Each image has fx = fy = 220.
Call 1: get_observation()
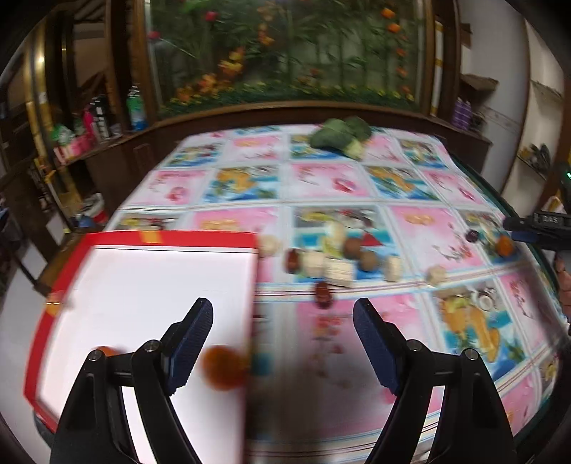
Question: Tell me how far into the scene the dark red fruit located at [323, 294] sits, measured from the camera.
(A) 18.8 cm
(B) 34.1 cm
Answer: A

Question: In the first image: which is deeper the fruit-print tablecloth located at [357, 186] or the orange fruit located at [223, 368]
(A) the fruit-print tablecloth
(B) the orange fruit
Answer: A

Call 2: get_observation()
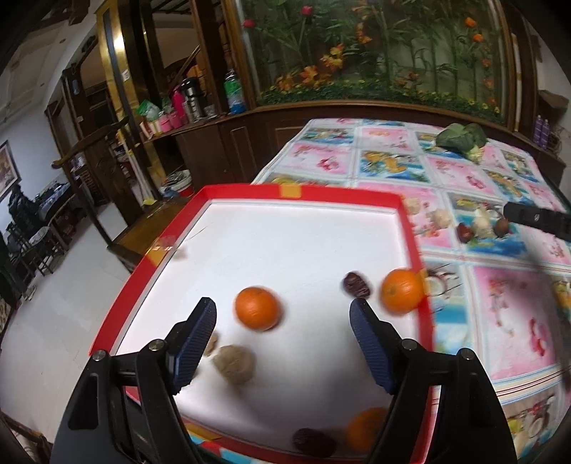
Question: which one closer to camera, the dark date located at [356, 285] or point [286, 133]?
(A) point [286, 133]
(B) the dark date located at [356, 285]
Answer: B

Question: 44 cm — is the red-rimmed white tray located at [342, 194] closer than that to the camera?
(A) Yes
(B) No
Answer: A

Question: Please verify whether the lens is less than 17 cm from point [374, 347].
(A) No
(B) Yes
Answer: B

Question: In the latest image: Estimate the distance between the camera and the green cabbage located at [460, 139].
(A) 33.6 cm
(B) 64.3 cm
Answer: A

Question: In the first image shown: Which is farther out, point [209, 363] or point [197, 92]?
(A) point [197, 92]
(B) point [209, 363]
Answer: A

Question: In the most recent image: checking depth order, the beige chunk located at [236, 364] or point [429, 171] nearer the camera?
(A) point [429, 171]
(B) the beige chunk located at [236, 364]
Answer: B

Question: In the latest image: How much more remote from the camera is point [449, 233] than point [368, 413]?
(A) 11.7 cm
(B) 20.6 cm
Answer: A

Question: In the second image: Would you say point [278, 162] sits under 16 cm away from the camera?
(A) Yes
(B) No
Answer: B

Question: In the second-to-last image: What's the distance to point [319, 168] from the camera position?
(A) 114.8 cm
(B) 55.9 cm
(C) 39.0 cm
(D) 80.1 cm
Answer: C

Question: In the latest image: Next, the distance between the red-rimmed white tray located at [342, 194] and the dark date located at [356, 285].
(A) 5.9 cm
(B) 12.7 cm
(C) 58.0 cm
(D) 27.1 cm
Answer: B

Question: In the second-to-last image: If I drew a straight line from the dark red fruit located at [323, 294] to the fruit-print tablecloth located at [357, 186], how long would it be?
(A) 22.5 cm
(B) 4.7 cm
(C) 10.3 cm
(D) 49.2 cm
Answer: A

